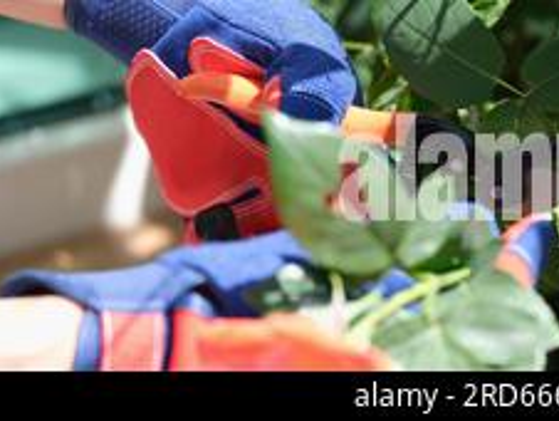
Query: Out of the shear orange handle at pixel [268, 97] and the thorny stem at pixel [406, 300], which is closer in?
Result: the thorny stem
Query: the depth at the blue gardening glove at pixel [211, 290]? Answer in inches. No need to be exact.
Result: around 41 inches
Query: How far is the surface at [540, 328] from where the picture was taken? Answer in inches. No need to be exact.
Result: around 40 inches
Query: Which is closer to where the photo was taken from, the green leaf at pixel [476, 330] or the surface at [265, 43]?
Result: the green leaf at pixel [476, 330]
